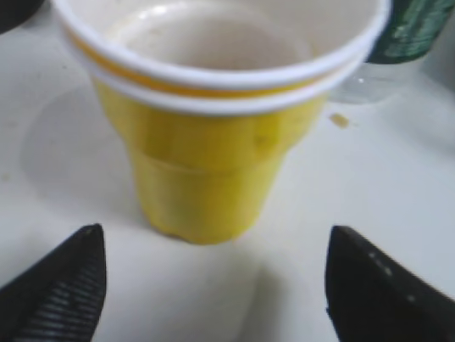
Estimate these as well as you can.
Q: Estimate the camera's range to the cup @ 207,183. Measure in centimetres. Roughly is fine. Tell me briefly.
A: Roughly 11 centimetres.
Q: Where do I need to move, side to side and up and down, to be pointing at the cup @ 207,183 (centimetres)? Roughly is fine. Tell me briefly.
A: 0 centimetres to the left and 3 centimetres up, then it's aligned.
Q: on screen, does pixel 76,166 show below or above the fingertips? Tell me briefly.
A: Pixel 76,166 appears above the fingertips in the picture.
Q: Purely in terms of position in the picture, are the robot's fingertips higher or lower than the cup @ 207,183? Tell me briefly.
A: In the picture, the robot's fingertips appear lower than the cup @ 207,183.
